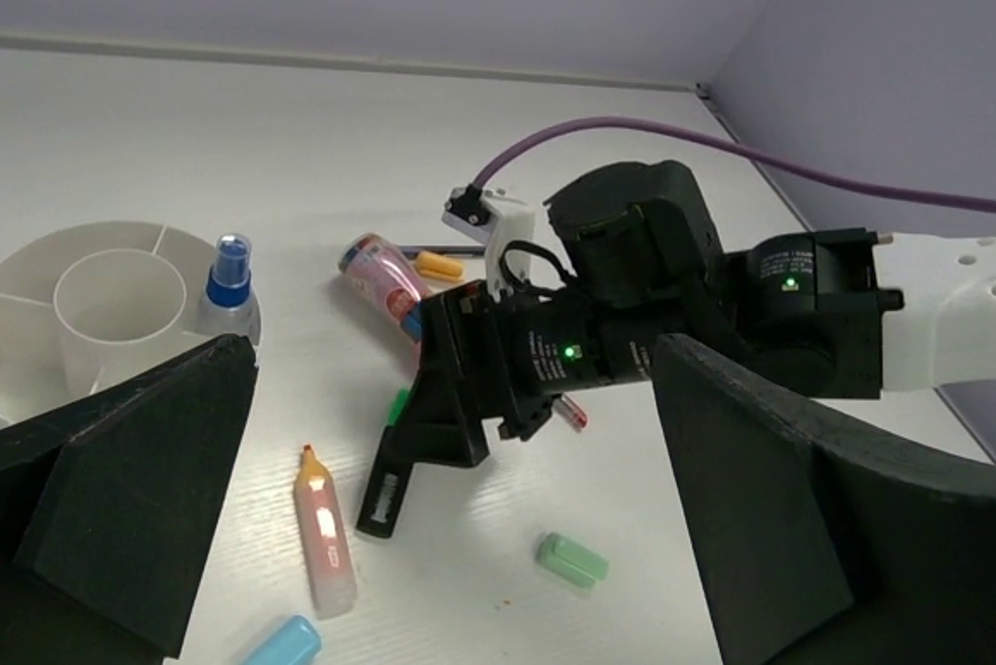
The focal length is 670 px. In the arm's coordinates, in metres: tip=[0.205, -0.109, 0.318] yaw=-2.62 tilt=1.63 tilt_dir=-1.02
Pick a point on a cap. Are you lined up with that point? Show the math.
Cap: pixel (287, 645)
Where the gripper would land if it went straight down: (284, 658)
Offset right in the image ≈ 0.000 m
Offset up in the image ≈ 0.007 m
Image right, in the arm's axes = (cos(yaw), sin(yaw)) = (cos(-2.62), sin(-2.62)) = (-0.867, -0.498)
Image up, in the arm's axes = (-sin(yaw), cos(yaw)) = (0.498, -0.867)
Move = offset right × image right + offset up × image up = 0.000 × (-0.867, -0.498) + 0.007 × (0.498, -0.867) = (0.003, -0.006) m
Target = tip + move = (0.205, -0.109) + (0.003, -0.006) = (0.208, -0.115) m
Length of the move = √(0.003² + (-0.006)²) = 0.007 m
Lined up (within 0.02 m)? 0.007 < 0.02, so yes
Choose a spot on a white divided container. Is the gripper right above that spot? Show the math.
White divided container: pixel (12, 332)
Where the gripper would land if it went straight down: (284, 658)
Offset right in the image ≈ -0.181 m
Offset up in the image ≈ 0.135 m
Image right, in the arm's axes = (cos(yaw), sin(yaw)) = (cos(-2.62), sin(-2.62)) = (-0.867, -0.498)
Image up, in the arm's axes = (-sin(yaw), cos(yaw)) = (0.498, -0.867)
Move = offset right × image right + offset up × image up = -0.181 × (-0.867, -0.498) + 0.135 × (0.498, -0.867) = (0.224, -0.027) m
Target = tip + move = (0.205, -0.109) + (0.224, -0.027) = (0.429, -0.136) m
Length of the move = √(0.224² + (-0.027)²) = 0.226 m
Lined up (within 0.02 m)? 0.226 ≥ 0.02, so no
